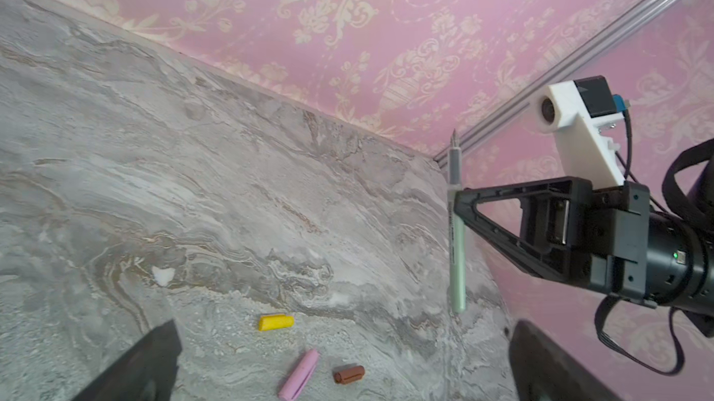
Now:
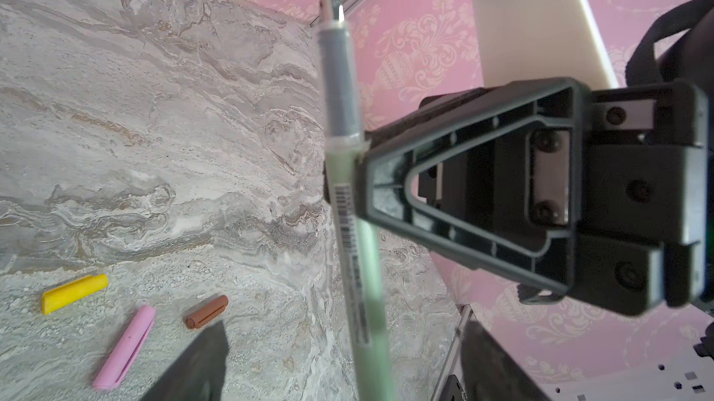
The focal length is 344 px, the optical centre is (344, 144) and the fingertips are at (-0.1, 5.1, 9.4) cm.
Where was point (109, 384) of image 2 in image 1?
[288, 398]
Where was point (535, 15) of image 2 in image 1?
[581, 149]
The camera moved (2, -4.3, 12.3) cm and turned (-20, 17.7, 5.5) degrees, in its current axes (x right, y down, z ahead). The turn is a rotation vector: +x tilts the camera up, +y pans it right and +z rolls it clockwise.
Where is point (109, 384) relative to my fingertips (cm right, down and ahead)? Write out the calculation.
In image 1: (288, 398)
Lens distortion: small
Without the rotation = (288, 398) rotated by (20, -17.7, -5.5) degrees = (207, 266)
Shift in y = 266 − 384 = -118 px
Pixels from centre = 266 − 144 = 122 px
Depth = (focal length × move down − pixels from centre × move ahead) ÷ shift = (344 × (-4.3) − 122 × 12.3) ÷ (-118) = (-1479.2 − 1500.6) ÷ (-118) = -2979.8 ÷ (-118) = 25.3 cm
Right of the camera ≈ -17.3 cm
Down from the camera ≈ 16.5 cm
Offset = (right, down, depth) − fingertips = (-17.3, 16.5, 25.3) − (-0.1, 5.1, 9.4) = (-17.2, 11.4, 15.9) cm
If I closed now, would that point be between the fingertips? no
